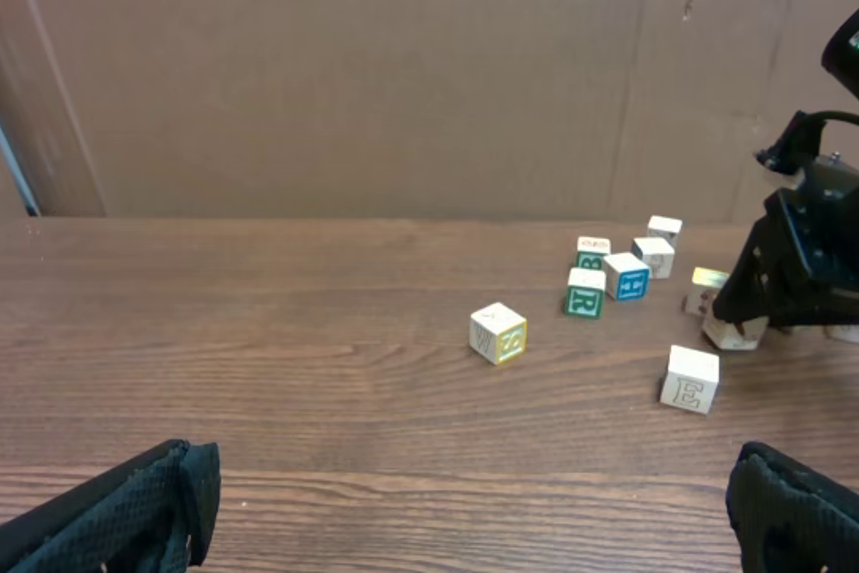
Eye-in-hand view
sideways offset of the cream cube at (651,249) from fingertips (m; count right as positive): +0.19
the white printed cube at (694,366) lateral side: right
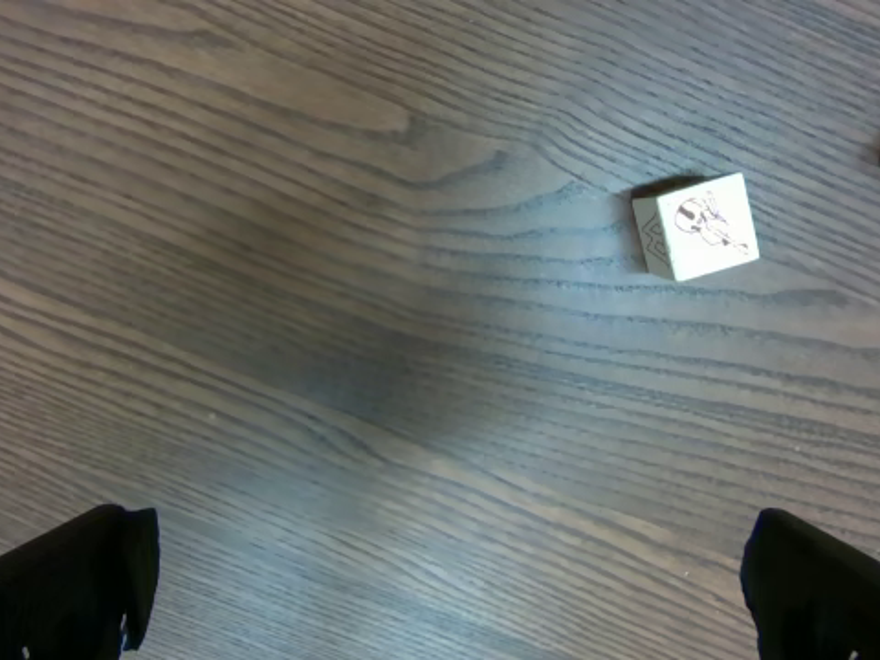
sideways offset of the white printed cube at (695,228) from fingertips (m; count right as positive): +0.09
